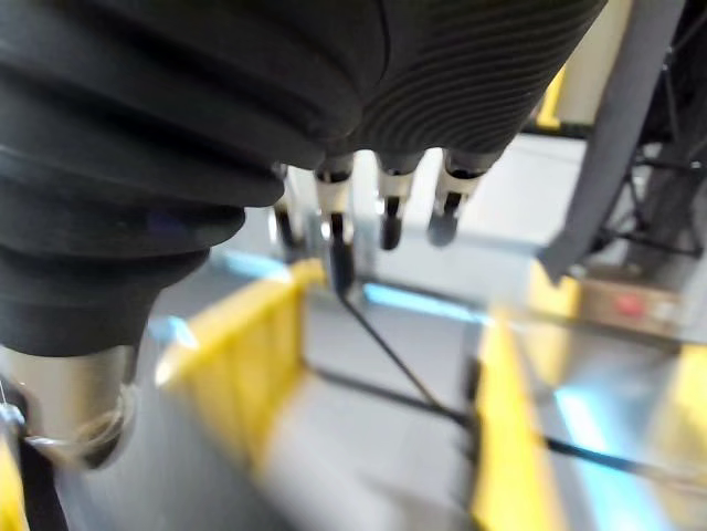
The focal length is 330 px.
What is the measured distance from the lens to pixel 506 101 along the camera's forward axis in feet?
0.240

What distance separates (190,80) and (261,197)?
30 millimetres

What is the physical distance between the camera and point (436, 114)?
3.04 inches

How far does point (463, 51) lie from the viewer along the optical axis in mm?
58

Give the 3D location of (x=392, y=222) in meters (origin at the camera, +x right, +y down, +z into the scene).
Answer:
(0.025, -0.029, 0.170)

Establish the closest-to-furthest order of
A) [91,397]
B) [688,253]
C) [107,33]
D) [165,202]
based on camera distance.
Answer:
[107,33]
[165,202]
[91,397]
[688,253]

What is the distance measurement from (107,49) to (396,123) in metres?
0.061

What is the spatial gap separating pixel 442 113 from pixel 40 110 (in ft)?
0.235

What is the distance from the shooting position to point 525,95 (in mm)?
73

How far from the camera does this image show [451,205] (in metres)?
0.144

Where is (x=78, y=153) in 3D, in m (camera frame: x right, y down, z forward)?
(-0.032, -0.015, 0.040)

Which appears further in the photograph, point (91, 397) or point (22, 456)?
point (22, 456)

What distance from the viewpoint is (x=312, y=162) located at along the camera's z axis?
7.0 centimetres

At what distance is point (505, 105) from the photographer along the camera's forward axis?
0.244 ft

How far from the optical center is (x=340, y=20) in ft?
0.156

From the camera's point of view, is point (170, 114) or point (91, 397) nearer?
point (170, 114)

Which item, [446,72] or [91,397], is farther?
[91,397]

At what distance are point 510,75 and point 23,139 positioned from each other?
0.077 meters

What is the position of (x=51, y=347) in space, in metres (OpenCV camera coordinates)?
(-0.082, 0.019, 0.094)

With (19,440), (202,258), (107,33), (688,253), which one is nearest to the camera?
(107,33)

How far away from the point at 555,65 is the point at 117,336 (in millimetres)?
117

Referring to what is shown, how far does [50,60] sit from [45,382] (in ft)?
0.395

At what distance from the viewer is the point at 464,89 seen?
2.69 inches
